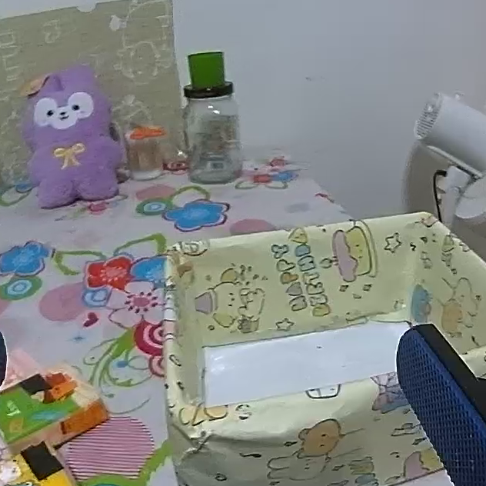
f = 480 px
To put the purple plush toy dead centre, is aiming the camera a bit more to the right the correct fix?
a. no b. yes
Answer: a
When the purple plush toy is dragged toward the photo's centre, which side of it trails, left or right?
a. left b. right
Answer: a
